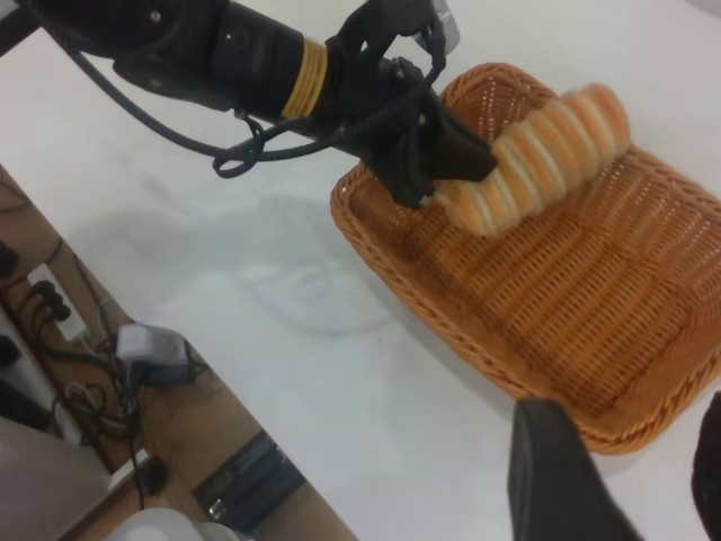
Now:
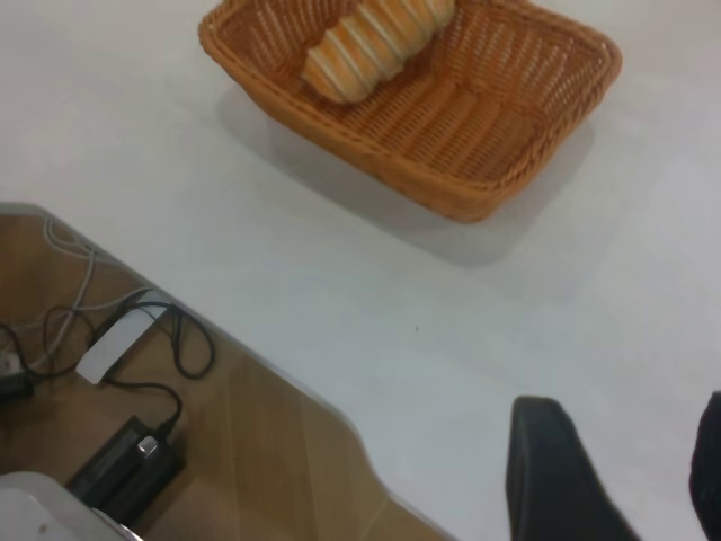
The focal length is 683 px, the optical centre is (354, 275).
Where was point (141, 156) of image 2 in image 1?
[274, 290]
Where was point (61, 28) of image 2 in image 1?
[217, 137]
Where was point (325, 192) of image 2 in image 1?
[443, 356]
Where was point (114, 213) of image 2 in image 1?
[243, 351]
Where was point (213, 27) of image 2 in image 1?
[346, 192]
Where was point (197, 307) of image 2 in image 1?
[305, 468]
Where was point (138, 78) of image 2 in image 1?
[280, 201]
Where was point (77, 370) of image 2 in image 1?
hidden
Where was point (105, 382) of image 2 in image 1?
hidden
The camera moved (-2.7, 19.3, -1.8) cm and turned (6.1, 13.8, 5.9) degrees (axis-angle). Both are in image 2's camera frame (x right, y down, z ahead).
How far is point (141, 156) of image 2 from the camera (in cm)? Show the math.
In image 1: (274, 290)
Lens distortion: small
Corrected for the turn = (274, 290) rotated by (-6.1, -13.8, -5.9) degrees = (104, 384)
Disparity in y = 384 − 156 = 228 px
Pixels from centre = 384 − 275 = 109 px
Depth = (focal length × move down − pixels from centre × move ahead) / disparity = (683 × 19.3 − 109 × (-1.8)) / 228 = (13181.9 − (-196.2)) / 228 = 13378.1 / 228 = 58.7 cm
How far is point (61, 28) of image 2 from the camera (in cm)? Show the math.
In image 1: (217, 137)
Lens distortion: small
Corrected for the turn = (217, 137) rotated by (-6.1, -13.8, -5.9) degrees = (26, 228)
Disparity in y = 228 − 28 = 200 px
Pixels from centre = 228 − 275 = -47 px
Depth = (focal length × move down − pixels from centre × move ahead) / disparity = (683 × 19.3 − (-47) × (-1.8)) / 200 = (13181.9 − 84.6) / 200 = 13097.3 / 200 = 65.5 cm
